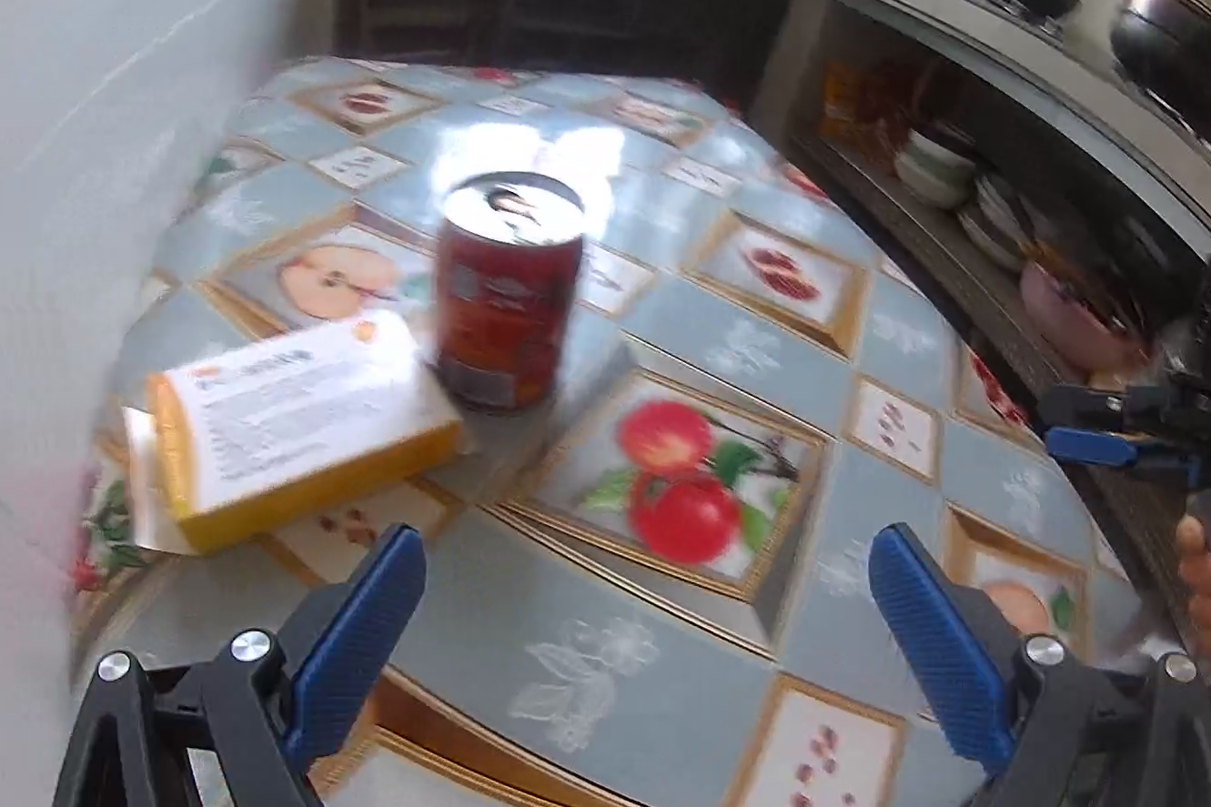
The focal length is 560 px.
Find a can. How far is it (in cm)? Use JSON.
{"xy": [511, 237], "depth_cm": 19.0}
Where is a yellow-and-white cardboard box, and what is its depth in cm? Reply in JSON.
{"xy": [278, 429], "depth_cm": 16.7}
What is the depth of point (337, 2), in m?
0.82
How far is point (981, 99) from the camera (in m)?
1.09
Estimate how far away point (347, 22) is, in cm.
103.1
